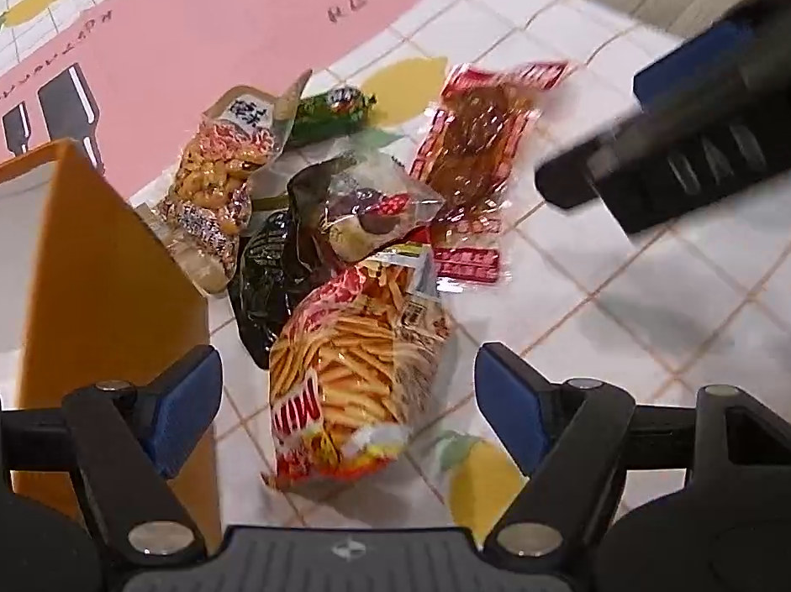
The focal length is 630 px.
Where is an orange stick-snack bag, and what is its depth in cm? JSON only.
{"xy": [353, 377], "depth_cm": 18.6}
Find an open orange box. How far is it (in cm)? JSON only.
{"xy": [110, 268], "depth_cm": 21.2}
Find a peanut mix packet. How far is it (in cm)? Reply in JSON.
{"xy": [219, 168], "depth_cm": 30.6}
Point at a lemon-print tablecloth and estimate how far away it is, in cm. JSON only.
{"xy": [722, 252], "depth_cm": 23.1}
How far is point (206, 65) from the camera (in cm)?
42.1
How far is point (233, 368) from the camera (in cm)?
26.8
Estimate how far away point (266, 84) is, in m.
0.39
